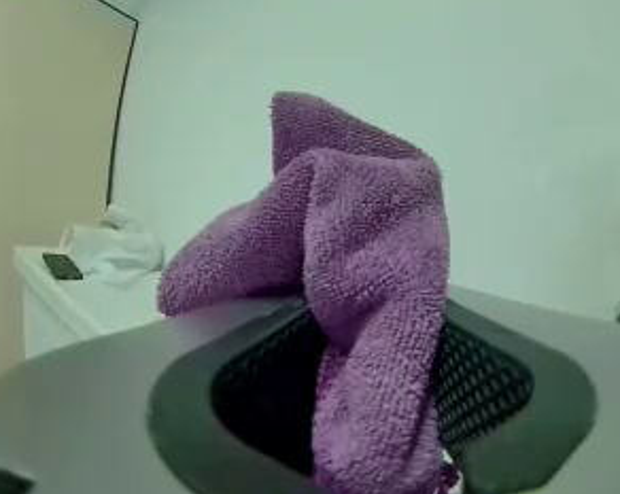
Tell me the distance between the camera and the point at [181, 204]. Report lengths in metres. Number only.
Answer:
1.22
Is the point at [491, 247] nearer to the point the photo was taken from than the point at [141, 155]? (yes/no)
Answer:
Yes
hey which is further back, the point at [115, 96] or the point at [260, 181]
Answer:
point at [115, 96]
